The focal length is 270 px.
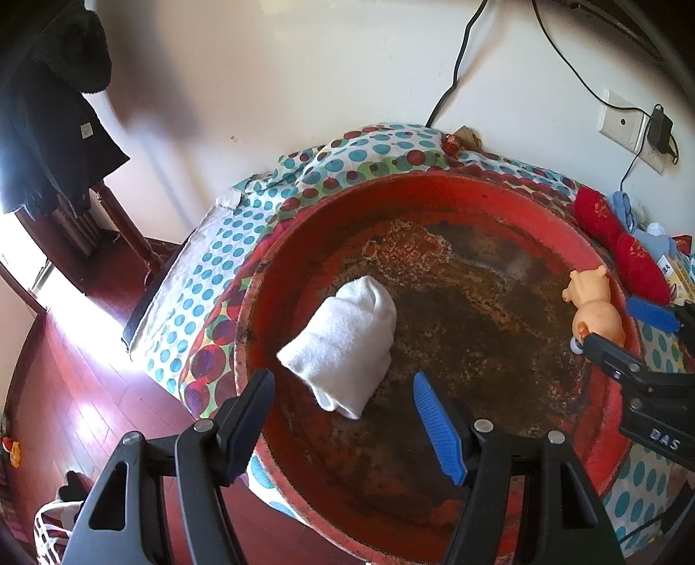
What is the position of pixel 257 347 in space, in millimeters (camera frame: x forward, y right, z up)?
(160, -54, -30)

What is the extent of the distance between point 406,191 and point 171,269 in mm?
488

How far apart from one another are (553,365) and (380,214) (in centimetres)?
21.2

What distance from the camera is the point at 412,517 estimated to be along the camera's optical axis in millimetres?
116

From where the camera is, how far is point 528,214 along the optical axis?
222 millimetres

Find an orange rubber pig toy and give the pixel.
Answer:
(595, 304)

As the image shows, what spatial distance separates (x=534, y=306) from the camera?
187 millimetres

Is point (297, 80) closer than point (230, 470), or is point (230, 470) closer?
point (230, 470)

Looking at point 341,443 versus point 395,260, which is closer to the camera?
point 341,443

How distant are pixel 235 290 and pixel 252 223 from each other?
34.7cm

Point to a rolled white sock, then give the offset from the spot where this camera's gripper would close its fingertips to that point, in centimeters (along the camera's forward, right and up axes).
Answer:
(342, 343), offset (0.7, 0.0, 1.2)

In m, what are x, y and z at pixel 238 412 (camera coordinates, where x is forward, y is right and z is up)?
(0.080, -0.035, -0.038)

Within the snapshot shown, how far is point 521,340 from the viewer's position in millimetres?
172

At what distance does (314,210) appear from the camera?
0.218 metres

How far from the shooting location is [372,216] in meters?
0.255

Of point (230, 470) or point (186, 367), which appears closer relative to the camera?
point (230, 470)

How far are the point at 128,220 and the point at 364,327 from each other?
3.160 feet

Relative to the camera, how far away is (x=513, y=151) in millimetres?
327

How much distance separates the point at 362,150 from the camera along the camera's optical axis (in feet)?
1.036

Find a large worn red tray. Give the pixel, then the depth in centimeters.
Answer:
(435, 183), 24.5 centimeters
